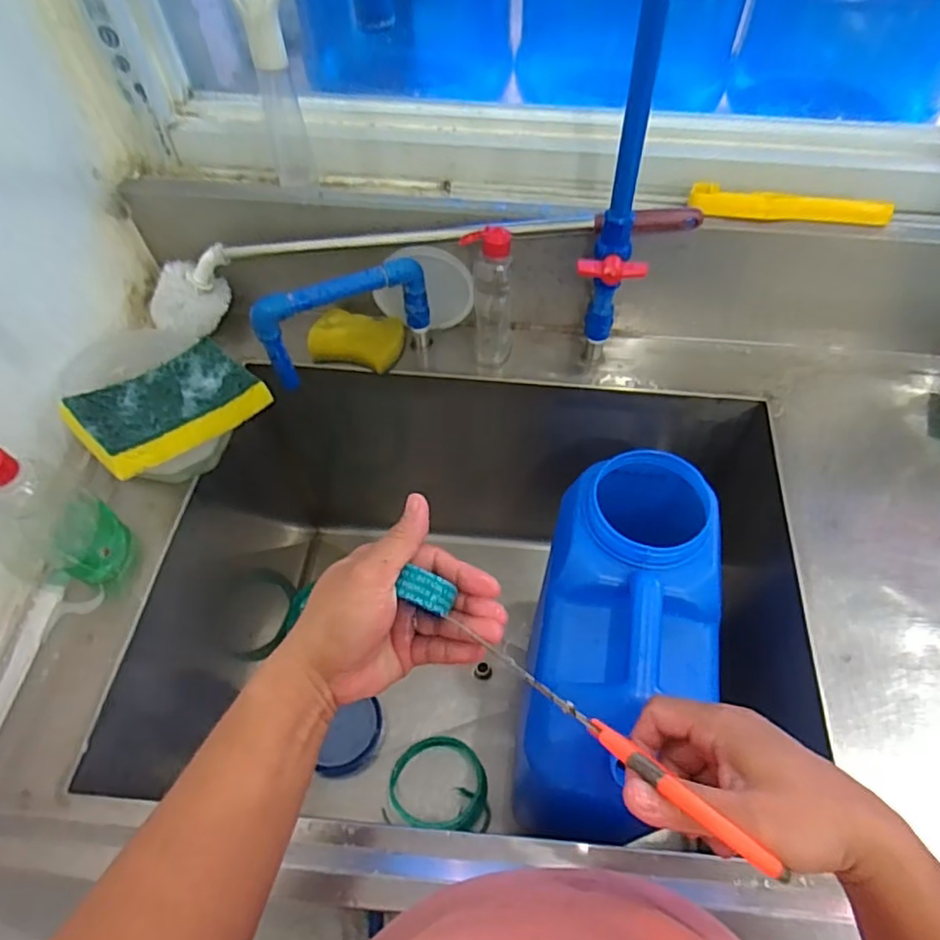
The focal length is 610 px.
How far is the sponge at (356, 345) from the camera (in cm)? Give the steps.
Endpoints: (308, 332), (404, 349)
Actual size ≈ 11.4 cm
Size in the image = √((404 - 308)² + (349 - 332)²) = 97 px
Depth = focal length × actual size / size in the image = 610 × 11.4 / 97 = 71.7 cm
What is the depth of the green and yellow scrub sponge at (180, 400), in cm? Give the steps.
Endpoints: (82, 445), (253, 374)
Actual size ≈ 17.0 cm
Size in the image = √((253 - 82)² + (445 - 374)²) = 185 px
Depth = focal length × actual size / size in the image = 610 × 17.0 / 185 = 56.1 cm
